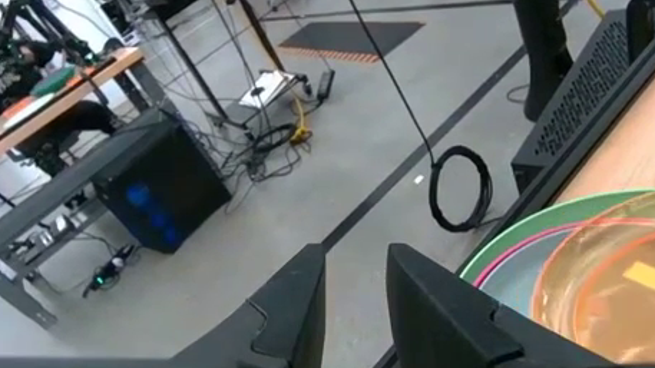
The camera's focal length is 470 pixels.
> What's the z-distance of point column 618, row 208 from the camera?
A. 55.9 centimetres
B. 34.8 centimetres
B. 34.8 centimetres
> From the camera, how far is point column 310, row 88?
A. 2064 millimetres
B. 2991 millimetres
B. 2991 millimetres
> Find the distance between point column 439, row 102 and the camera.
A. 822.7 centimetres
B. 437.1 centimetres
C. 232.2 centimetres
C. 232.2 centimetres
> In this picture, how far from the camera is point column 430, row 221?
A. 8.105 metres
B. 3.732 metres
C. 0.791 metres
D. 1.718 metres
D. 1.718 metres
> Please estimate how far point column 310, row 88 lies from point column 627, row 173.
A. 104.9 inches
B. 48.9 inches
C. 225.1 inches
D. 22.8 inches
A. 104.9 inches
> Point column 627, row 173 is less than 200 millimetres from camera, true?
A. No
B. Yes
A. No
